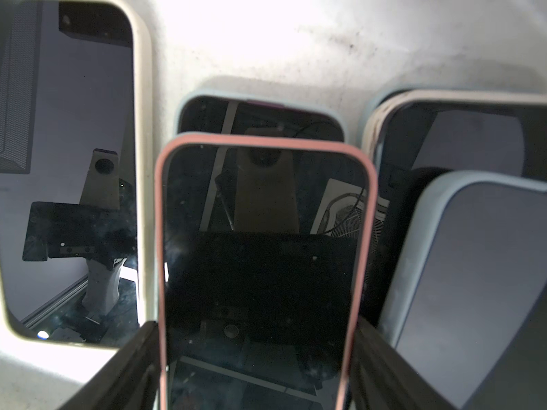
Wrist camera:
[request] Find the depth of the point at column 230, row 146.
[reply] That's 7.8 centimeters.
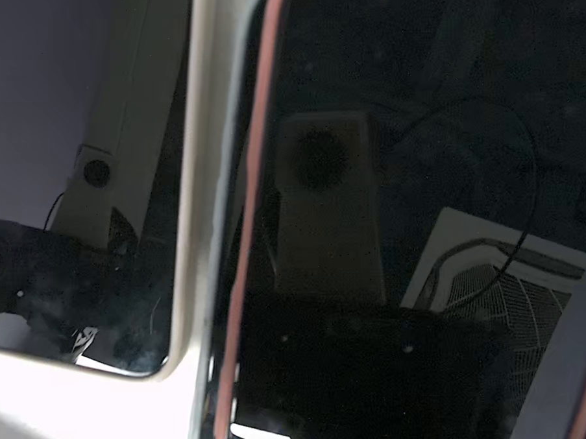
[request] Find the depth of the point at column 236, row 432.
[reply] That's 10.8 centimeters.
